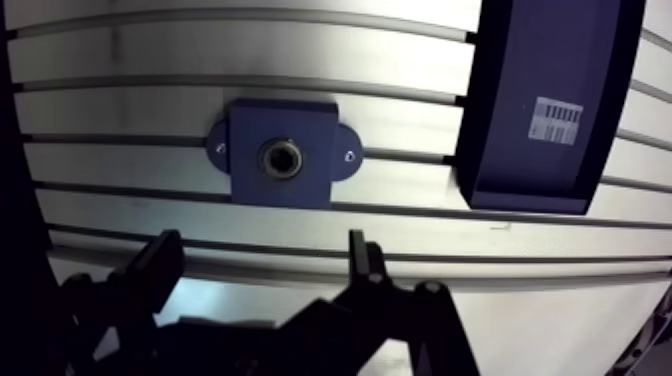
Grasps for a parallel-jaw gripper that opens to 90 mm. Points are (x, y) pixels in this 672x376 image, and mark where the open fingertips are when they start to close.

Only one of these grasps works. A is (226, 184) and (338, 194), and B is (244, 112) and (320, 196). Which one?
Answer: A

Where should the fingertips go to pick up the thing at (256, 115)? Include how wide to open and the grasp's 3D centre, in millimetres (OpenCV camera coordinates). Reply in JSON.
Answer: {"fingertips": [[224, 144], [343, 152]], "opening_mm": 90, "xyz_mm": [-36, -37, 284]}

